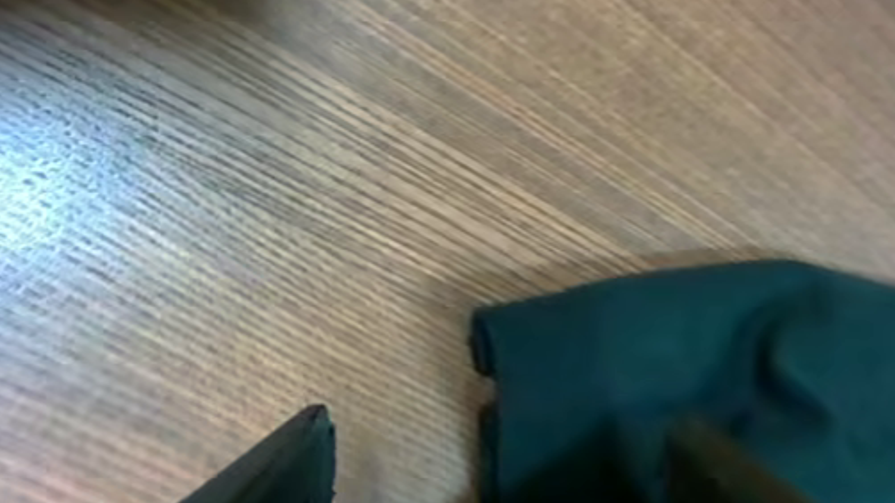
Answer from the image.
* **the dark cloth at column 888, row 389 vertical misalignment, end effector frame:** down by 65 millimetres
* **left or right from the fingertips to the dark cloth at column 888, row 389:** right
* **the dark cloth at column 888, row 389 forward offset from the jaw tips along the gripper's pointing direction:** 84 millimetres
